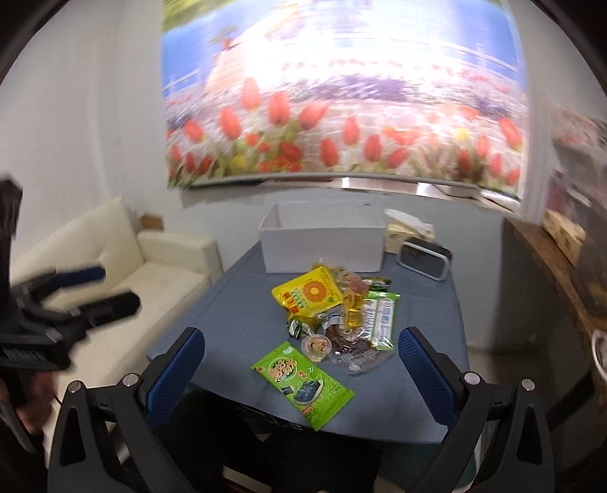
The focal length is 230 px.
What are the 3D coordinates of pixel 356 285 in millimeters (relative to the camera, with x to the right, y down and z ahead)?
(115, 47, 463)

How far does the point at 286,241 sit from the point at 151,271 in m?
1.018

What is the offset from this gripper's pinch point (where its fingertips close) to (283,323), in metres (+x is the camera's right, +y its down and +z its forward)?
(-0.032, 0.081, 0.307)

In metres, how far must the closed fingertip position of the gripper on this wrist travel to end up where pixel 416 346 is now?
0.065

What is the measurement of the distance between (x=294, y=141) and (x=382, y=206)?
36.9cm

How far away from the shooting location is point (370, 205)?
0.654 meters

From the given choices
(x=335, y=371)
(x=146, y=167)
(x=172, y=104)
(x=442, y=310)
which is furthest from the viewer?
(x=146, y=167)

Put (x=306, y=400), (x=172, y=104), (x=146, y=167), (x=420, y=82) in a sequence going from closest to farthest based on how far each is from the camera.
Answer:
1. (x=306, y=400)
2. (x=420, y=82)
3. (x=172, y=104)
4. (x=146, y=167)

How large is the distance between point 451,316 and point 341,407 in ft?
0.981

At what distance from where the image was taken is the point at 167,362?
0.253 feet

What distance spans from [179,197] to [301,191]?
657mm

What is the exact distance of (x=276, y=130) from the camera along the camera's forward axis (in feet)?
2.293

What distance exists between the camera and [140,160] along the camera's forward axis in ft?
3.254

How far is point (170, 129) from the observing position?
79.2cm

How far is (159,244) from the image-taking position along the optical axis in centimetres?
115.2

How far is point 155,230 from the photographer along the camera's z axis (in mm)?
1242

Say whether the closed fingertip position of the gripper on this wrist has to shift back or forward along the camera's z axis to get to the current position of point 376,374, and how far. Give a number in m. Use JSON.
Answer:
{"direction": "forward", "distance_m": 0.192}

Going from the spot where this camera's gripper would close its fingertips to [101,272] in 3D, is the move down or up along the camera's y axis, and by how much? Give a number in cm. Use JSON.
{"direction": "up", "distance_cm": 2.6}

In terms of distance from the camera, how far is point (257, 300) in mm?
498

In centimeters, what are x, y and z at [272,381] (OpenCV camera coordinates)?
(-3.9, 17.5, 31.0)

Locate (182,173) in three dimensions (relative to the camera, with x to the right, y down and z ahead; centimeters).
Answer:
(-51.0, -38.5, 87.6)

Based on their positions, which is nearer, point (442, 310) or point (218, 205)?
point (442, 310)

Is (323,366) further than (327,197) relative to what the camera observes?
No

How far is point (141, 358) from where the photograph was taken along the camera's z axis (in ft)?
2.305

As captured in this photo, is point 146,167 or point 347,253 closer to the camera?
point 347,253

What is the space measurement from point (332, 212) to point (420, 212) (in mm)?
308

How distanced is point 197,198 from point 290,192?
48.4 centimetres
